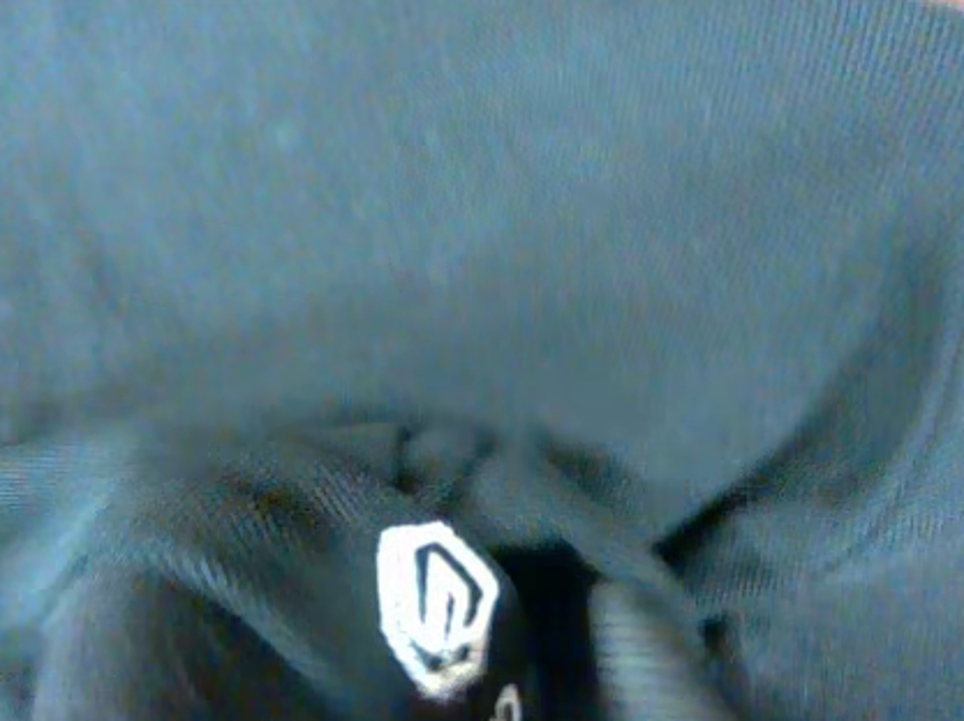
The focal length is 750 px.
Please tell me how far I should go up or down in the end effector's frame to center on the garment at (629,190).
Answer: 1.5 in up
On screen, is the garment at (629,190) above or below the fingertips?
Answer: Above
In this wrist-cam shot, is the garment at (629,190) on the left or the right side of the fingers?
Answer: Right
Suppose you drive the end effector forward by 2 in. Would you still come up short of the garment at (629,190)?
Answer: Yes
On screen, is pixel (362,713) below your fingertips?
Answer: Yes
